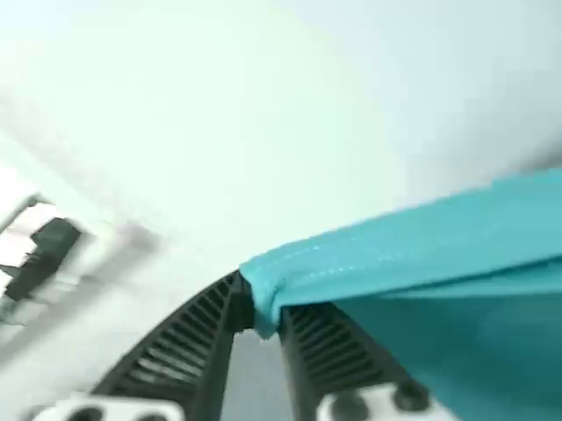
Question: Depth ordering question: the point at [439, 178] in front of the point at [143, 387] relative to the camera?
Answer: No.

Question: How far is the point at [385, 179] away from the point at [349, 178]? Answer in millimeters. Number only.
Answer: 52

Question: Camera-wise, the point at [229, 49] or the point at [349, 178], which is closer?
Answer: point at [229, 49]

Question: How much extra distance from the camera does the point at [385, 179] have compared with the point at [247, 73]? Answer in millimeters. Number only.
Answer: 90

